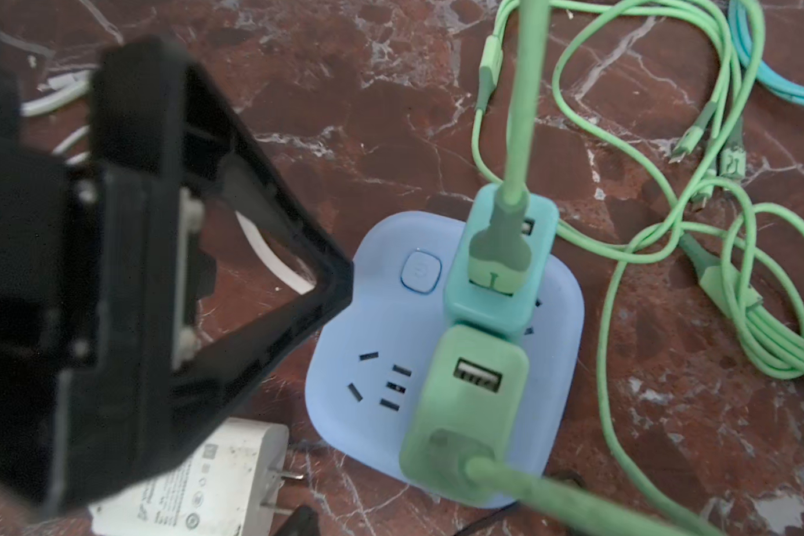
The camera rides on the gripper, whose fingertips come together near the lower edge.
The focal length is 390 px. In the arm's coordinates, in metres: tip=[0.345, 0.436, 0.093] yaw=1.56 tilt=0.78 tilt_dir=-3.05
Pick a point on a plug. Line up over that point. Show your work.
Plug: at (462, 424)
Spot straight below the gripper: (456, 483)
Offset right in the picture ≈ 0.007 m
Offset up in the picture ≈ 0.021 m
Picture right, in the arm's axes = (cos(yaw), sin(yaw)) = (cos(1.56), sin(1.56)) = (0.011, 1.000)
Picture up, in the arm's axes = (-sin(yaw), cos(yaw)) = (-1.000, 0.011)
Move = offset right * picture right + offset up * picture up = 0.007 * (0.011, 1.000) + 0.021 * (-1.000, 0.011) = (-0.021, 0.007) m
New position = tip + move = (0.345, 0.436) + (-0.021, 0.007) = (0.324, 0.443) m
Distance to move = sqrt((-0.021)^2 + 0.007^2) = 0.022 m
Lined up before the move (within 0.02 m)? 0.022 >= 0.02, so no
